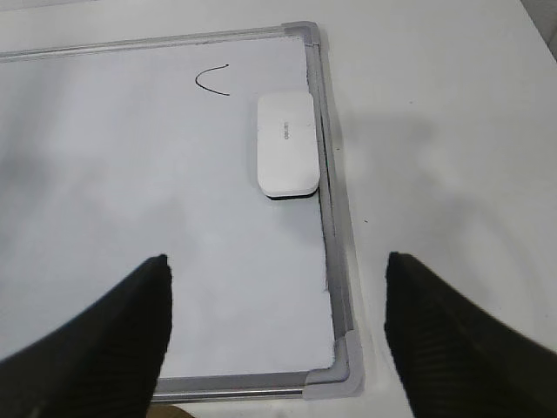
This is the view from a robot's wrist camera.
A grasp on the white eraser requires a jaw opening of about 0.06 meters.
